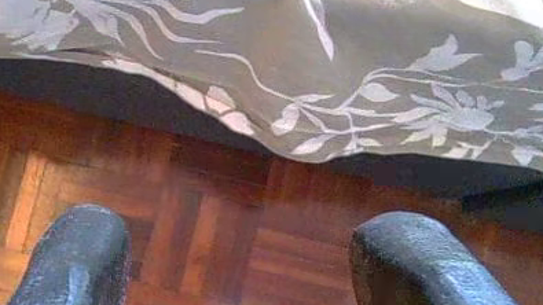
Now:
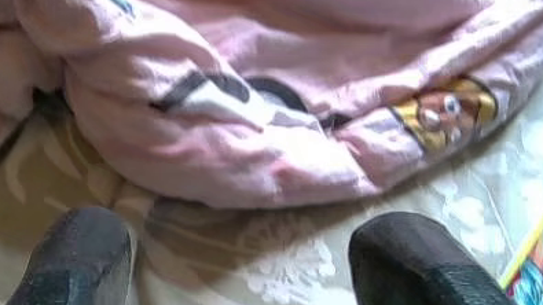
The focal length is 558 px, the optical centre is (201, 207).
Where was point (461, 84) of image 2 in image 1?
out of view
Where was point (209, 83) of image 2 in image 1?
out of view
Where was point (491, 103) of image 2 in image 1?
out of view
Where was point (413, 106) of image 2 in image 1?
out of view
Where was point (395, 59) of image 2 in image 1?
out of view
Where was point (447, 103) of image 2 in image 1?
out of view
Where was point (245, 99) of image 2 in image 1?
out of view
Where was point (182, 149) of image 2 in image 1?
out of view
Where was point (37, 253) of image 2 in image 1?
on the gripper
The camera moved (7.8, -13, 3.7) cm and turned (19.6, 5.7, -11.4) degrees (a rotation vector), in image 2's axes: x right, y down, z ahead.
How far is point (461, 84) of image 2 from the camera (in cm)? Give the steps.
In image 1: out of view, so can't triangulate
Depth: about 36.7 cm
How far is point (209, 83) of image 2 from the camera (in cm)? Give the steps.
In image 1: out of view, so can't triangulate
Depth: about 29.4 cm
